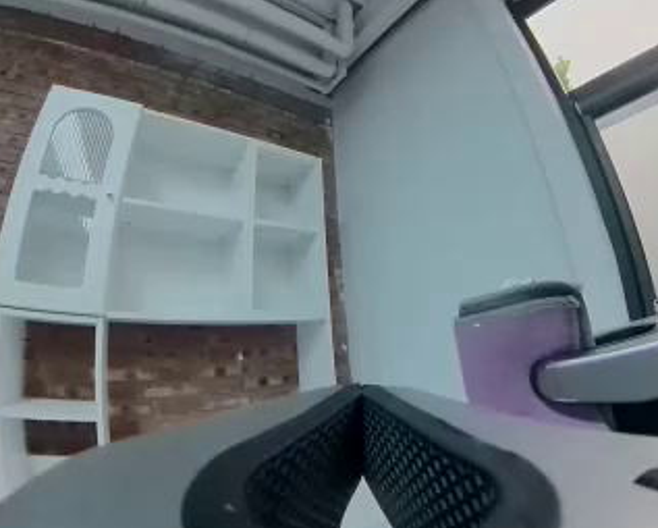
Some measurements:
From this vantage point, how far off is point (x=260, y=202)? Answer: approx. 134.3 centimeters
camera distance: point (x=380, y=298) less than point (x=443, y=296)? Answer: no
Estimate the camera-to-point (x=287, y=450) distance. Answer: approx. 7.4 centimeters
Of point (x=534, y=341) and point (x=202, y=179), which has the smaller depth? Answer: point (x=534, y=341)
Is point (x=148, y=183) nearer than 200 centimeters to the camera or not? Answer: yes
